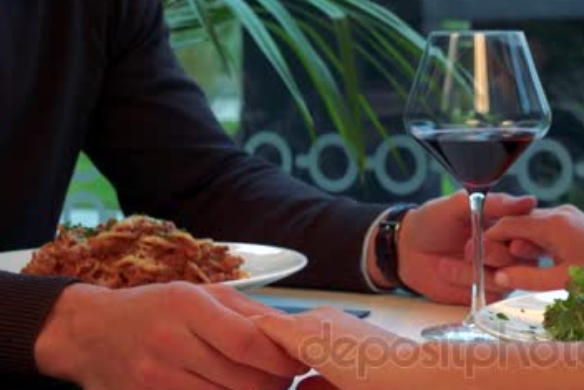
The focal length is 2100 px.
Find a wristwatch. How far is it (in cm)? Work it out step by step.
Pixel: (390, 244)
Edges: (394, 206), (394, 287)
Size in the image = 287 − 206 = 81 px
Actual size ≈ 7.4 cm
Depth = focal length × actual size ÷ size in the image = 2100 × 7.4 ÷ 81 = 191.9 cm
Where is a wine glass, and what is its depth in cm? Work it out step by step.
Pixel: (476, 125)
Edges: (467, 337), (480, 32)
Size in the image = √((480 − 467)² + (337 − 32)²) = 305 px
Actual size ≈ 23.0 cm
Depth = focal length × actual size ÷ size in the image = 2100 × 23.0 ÷ 305 = 158.4 cm
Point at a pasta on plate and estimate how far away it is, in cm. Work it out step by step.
Pixel: (135, 254)
Edges: (34, 253), (243, 261)
Size in the image = √((243 − 34)² + (261 − 253)²) = 209 px
Actual size ≈ 16.7 cm
Depth = focal length × actual size ÷ size in the image = 2100 × 16.7 ÷ 209 = 167.8 cm
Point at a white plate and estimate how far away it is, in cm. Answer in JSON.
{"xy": [249, 253], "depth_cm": 181.5}
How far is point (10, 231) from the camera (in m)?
2.149
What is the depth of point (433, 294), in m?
1.852
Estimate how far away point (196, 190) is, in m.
2.143
